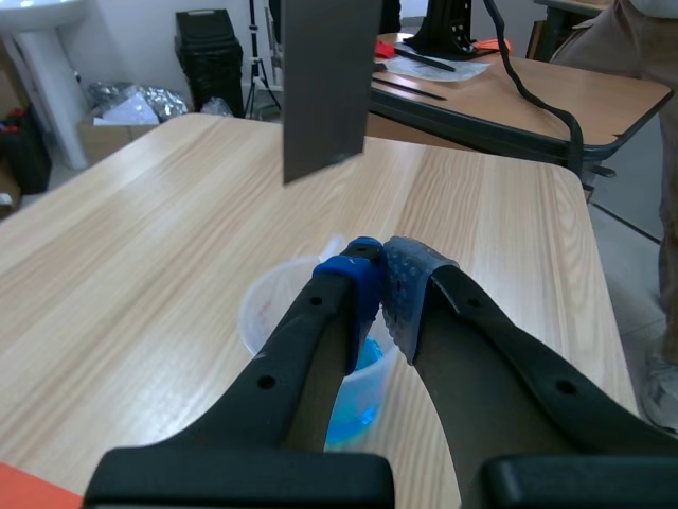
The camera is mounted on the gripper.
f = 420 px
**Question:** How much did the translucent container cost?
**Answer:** I can't tell what the container cost from the photo.

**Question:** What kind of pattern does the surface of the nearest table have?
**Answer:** It has a striped wood-grain pattern.

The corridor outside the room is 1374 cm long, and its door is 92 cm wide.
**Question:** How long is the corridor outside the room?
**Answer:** The corridor outside the room is 1374 cm long.

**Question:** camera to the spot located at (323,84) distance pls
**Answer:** 5.2 in

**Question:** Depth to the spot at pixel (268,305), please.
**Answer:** 9.7 in

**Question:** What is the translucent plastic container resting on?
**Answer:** The translucent plastic container is on the light wooden table.

